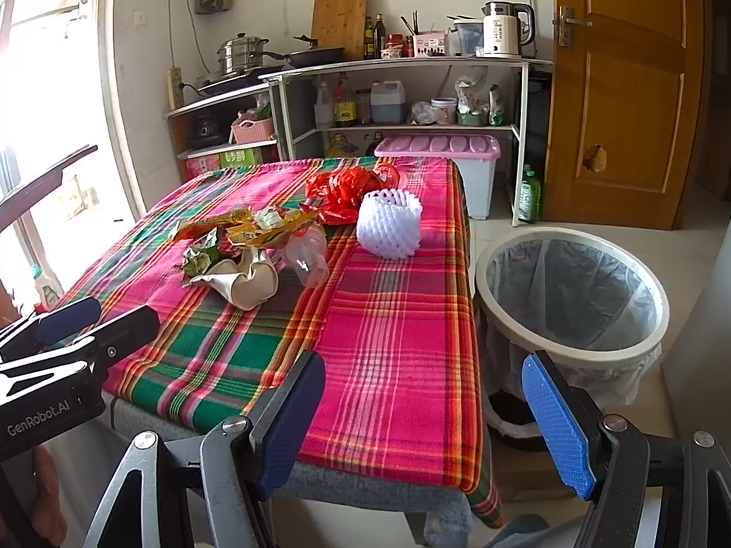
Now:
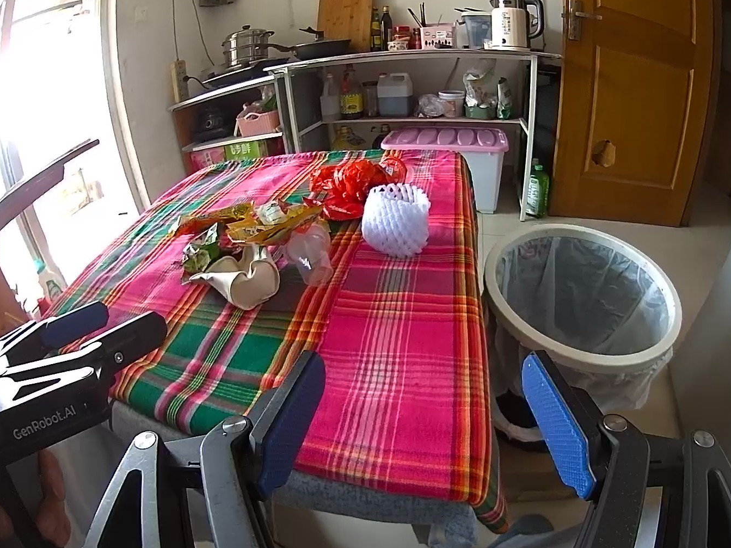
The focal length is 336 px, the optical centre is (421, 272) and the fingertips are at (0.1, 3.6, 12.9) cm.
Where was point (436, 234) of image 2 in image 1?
[428, 237]
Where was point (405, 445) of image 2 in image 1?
[400, 435]
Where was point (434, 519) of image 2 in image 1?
[429, 507]
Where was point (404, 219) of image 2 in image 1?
[398, 223]
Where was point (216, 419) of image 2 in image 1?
[217, 415]
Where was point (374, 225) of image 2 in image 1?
[369, 228]
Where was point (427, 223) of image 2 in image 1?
[419, 227]
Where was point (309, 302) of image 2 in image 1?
[307, 302]
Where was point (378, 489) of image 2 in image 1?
[374, 476]
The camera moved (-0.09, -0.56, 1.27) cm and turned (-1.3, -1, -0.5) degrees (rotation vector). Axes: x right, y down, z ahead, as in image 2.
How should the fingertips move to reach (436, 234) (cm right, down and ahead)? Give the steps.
Match in image 1: (428, 237)
Lens distortion: small
Without the rotation = (428, 237) rotated by (1.3, 1, 0.5) degrees = (434, 229)
Shift in y = 229 - 234 = -5 px, too small to triangulate
Depth ≈ 35.1 cm
Right of the camera = (x - centre x) · depth / focal length = (436 - 421) · 35.1 / 336 = 1.6 cm
Down from the camera = (y - centre y) · depth / focal length = (234 - 272) · 35.1 / 336 = -4.0 cm
Offset = (right, down, depth) - fingertips = (1.6, -4.0, 35.1) - (0.1, 3.6, 12.9) = (1.5, -7.6, 22.2) cm
Is that point where the fingertips would close? no
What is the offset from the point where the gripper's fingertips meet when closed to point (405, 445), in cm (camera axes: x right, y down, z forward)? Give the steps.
Match in image 1: (400, 435)
Lens distortion: too large to triangulate
Depth ≈ 16.9 cm
Right of the camera ≈ -0.9 cm
Down from the camera ≈ 9.7 cm
Offset = (right, down, depth) - fingertips = (-0.9, 9.7, 16.9) - (0.1, 3.6, 12.9) = (-1.0, 6.1, 4.0) cm
Is that point where the fingertips would close? no
